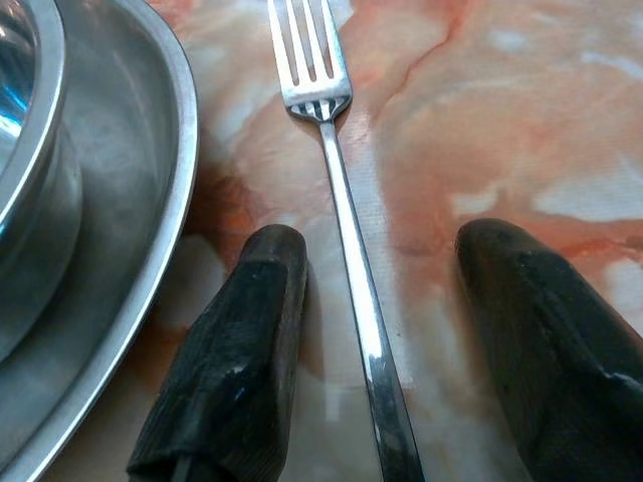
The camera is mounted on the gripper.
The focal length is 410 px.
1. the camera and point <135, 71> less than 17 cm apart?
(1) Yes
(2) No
(1)
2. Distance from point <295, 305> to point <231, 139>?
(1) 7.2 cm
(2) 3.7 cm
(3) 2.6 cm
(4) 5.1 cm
(1)
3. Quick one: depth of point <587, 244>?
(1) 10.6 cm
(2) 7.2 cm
(1)
